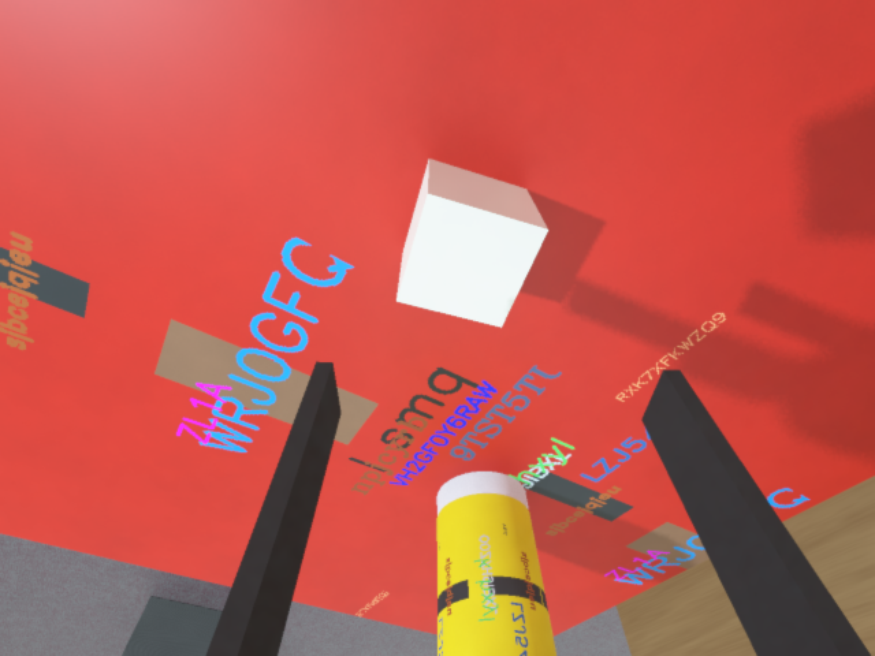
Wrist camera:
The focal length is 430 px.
<question>Robot, how far forward along the tool axis is the block at pixel column 469, row 245 from your fingertips?</question>
<answer>approx. 5.8 centimeters</answer>
<question>How much left-right adjustment before the fingers are lined up with the point at column 21, row 264?</question>
<answer>18.9 centimeters to the left</answer>
<question>Sideways, where's the block at pixel column 469, row 245 compared to the fingertips?</question>
<answer>0.3 centimeters to the left</answer>
<question>How far ahead of the fingertips, along the gripper's axis, is the point at column 21, row 264?</question>
<answer>approx. 9.3 centimeters</answer>
<question>Which way is the point at column 47, row 22 from the fingertips, left or right, and how far?</question>
<answer>13.3 centimeters to the left</answer>
